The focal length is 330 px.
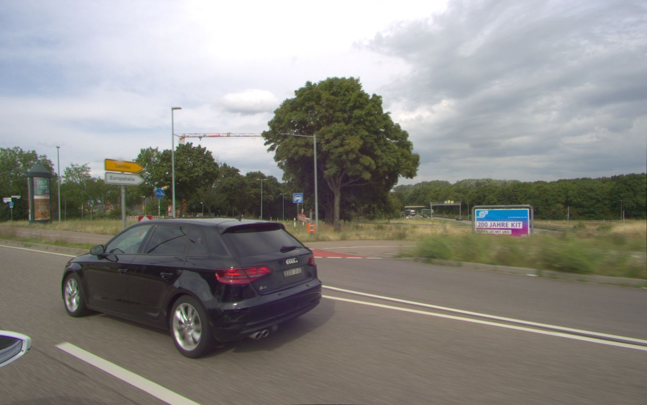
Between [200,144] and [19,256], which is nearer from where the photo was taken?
[19,256]

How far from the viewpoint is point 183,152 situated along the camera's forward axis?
60.1m

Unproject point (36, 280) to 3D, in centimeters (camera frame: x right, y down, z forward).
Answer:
(-627, 151, 723)

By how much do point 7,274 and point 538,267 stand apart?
13.0 meters

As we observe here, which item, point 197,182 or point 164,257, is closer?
point 164,257

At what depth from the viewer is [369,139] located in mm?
23736

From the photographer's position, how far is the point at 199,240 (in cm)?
396

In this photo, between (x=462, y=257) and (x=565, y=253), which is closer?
(x=565, y=253)

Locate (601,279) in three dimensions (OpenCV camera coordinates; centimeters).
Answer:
(614, 151, 732)

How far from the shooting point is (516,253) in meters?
8.84

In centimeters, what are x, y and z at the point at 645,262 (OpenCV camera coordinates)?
(704, 113, 725)

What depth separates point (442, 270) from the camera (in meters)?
8.88

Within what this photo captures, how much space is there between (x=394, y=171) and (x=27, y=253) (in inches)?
937

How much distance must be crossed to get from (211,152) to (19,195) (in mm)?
28818

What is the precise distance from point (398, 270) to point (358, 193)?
23.1 meters

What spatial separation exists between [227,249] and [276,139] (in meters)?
26.3

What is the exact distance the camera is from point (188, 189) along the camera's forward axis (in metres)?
60.3

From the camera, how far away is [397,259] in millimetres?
11309

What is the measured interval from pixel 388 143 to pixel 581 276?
18679 millimetres

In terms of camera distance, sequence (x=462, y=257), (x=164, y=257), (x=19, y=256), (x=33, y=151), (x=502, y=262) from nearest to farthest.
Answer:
1. (x=164, y=257)
2. (x=502, y=262)
3. (x=462, y=257)
4. (x=19, y=256)
5. (x=33, y=151)

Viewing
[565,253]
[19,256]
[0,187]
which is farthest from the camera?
[0,187]

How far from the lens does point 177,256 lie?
3.91m

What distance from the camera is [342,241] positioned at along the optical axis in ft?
61.1
